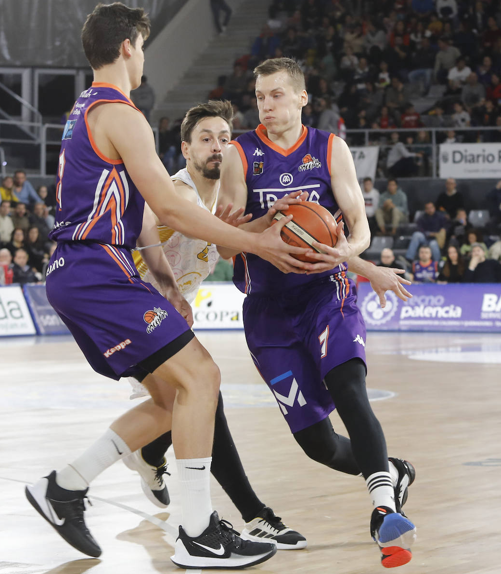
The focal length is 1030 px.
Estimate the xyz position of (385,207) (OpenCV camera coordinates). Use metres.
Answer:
(2.75, -1.60, 21.04)

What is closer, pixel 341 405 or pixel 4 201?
pixel 341 405

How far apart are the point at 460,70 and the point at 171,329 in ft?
69.8

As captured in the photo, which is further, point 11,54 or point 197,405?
point 11,54

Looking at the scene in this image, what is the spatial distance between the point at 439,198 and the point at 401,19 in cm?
712

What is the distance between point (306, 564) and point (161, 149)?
19306 millimetres

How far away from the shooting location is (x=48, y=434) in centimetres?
779

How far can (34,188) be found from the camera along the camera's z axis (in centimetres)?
2104

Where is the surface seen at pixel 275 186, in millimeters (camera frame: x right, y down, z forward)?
(118, -474, 4894)

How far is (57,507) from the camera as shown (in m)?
4.51

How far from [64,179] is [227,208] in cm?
75

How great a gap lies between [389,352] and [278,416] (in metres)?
6.26

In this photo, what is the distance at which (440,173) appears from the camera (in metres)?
21.7

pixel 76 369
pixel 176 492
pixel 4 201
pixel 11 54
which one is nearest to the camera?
pixel 176 492

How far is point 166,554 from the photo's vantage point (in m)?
4.53

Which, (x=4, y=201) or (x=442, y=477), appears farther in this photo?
(x=4, y=201)

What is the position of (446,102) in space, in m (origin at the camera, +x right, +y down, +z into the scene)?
(4.49, -4.23, 23.73)

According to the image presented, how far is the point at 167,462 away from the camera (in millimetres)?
6126

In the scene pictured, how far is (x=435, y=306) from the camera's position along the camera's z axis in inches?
736

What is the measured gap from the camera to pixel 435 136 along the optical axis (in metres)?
22.9

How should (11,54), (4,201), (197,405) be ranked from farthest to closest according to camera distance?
(11,54)
(4,201)
(197,405)

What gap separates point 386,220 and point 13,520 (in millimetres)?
16548

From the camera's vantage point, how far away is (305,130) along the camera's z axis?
5.06 m
